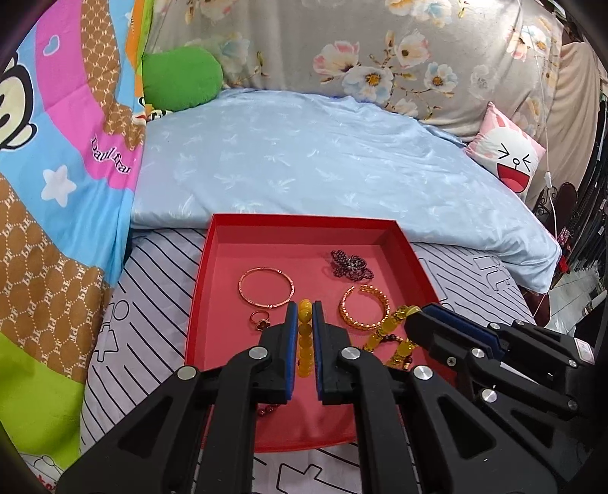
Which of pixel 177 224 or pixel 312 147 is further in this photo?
pixel 312 147

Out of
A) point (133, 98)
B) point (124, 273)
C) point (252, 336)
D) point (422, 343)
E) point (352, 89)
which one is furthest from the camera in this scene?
point (352, 89)

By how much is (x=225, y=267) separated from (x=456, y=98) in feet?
3.875

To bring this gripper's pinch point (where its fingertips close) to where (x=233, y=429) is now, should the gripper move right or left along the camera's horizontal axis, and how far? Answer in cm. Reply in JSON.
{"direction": "left", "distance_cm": 1.8}

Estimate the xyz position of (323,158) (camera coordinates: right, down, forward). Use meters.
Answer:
(0.037, -0.173, 0.432)

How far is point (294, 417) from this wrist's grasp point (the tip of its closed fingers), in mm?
117

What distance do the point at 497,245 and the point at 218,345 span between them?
51.8cm

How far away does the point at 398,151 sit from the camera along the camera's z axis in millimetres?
564

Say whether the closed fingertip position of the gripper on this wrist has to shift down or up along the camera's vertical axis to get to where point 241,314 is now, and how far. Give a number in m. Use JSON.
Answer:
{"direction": "down", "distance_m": 0.034}

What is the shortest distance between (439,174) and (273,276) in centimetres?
50.9

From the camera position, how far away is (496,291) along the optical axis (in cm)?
29.8

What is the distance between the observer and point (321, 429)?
0.157 m

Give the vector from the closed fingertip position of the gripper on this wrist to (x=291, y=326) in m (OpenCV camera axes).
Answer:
(-0.005, -0.001, -0.035)

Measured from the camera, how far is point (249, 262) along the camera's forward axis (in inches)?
10.88

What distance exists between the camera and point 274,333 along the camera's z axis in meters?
0.095

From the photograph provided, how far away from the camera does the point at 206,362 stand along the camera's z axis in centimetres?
18.5

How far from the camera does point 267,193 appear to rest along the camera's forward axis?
1.053ft

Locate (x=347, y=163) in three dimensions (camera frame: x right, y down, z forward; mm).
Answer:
(86, -163, 432)

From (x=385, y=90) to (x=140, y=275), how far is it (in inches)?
42.43

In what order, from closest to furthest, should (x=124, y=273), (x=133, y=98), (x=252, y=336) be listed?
(x=252, y=336)
(x=124, y=273)
(x=133, y=98)

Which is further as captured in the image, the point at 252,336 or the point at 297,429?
the point at 252,336

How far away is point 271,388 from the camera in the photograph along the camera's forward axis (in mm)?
66

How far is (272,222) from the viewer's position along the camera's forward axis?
27.9 centimetres

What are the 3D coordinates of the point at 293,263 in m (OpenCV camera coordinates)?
(-0.012, 0.020, 0.285)

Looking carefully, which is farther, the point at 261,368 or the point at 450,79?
the point at 450,79

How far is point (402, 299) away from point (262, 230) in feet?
0.636

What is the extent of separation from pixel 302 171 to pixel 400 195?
0.580 feet
